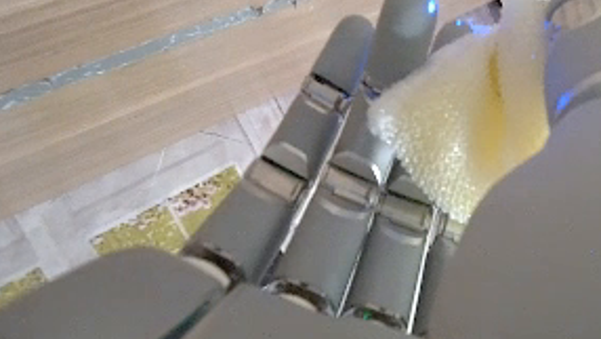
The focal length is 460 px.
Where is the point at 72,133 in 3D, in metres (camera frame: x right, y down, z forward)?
(-0.134, -0.019, 0.329)

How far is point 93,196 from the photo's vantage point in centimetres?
47.8

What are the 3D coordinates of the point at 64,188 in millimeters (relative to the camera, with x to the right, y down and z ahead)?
(-191, 17, 450)

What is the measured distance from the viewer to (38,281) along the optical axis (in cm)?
46.0

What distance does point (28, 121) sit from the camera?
0.28 metres

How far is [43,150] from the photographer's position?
33.4 centimetres

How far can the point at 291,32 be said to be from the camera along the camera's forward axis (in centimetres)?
32.6

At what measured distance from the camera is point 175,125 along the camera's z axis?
0.42m

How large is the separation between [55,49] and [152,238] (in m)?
0.29

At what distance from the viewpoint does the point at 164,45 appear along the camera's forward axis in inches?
10.37

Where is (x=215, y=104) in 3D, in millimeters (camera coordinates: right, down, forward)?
(-64, -48, 415)

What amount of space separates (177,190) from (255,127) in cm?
9.6

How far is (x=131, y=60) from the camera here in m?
0.26

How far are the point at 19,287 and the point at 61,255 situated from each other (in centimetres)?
3.7

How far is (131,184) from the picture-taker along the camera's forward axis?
1.594 ft
